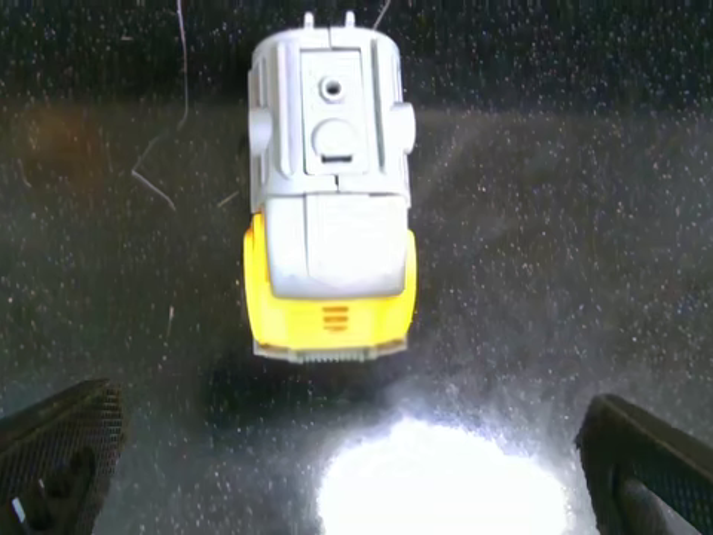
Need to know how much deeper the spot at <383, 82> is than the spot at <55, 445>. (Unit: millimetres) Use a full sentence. Along the optical axis, the spot at <383, 82> is offset behind the spot at <55, 445> by 64 mm.
